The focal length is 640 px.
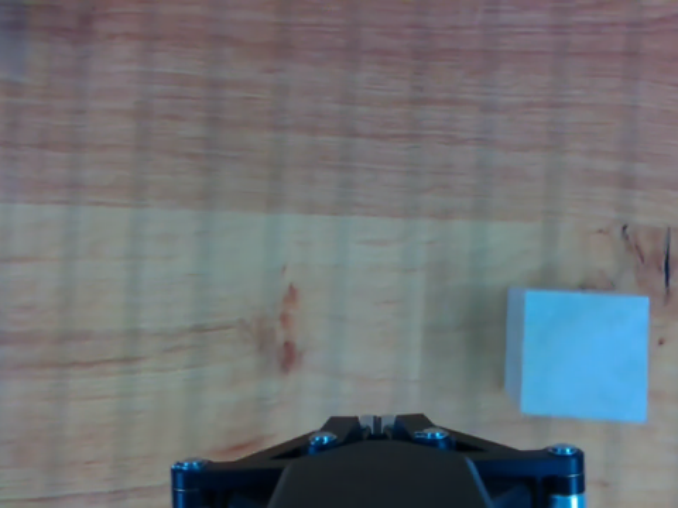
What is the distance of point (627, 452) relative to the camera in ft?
1.149

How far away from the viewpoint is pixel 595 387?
294mm

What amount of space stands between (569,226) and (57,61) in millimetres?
317

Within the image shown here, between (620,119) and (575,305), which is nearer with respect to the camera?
(575,305)

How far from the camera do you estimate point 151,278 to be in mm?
385

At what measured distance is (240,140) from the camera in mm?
381

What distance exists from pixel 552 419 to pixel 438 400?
66mm

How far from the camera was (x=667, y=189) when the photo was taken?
1.155 feet

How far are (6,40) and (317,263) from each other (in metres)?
0.230

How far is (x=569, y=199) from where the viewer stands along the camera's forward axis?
0.358 metres

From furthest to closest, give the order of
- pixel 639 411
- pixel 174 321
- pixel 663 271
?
pixel 174 321, pixel 663 271, pixel 639 411

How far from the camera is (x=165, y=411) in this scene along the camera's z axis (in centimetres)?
38.1

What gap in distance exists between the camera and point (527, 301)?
30.1cm

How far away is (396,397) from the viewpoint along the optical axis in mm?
366

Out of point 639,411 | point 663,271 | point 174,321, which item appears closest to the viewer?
point 639,411

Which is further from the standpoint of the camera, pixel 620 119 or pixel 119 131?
pixel 119 131

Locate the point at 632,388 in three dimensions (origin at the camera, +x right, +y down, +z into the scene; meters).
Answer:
(0.138, 0.064, 0.292)

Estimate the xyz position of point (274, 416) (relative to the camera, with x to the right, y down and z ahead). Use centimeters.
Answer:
(-3.7, 9.5, 37.4)

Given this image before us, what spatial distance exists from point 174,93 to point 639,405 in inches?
12.01

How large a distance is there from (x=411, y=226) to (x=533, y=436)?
0.456ft

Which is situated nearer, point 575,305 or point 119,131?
point 575,305

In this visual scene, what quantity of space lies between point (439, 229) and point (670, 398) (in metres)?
0.161

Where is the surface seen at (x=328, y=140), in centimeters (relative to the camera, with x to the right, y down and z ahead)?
(-0.6, -6.7, 37.5)
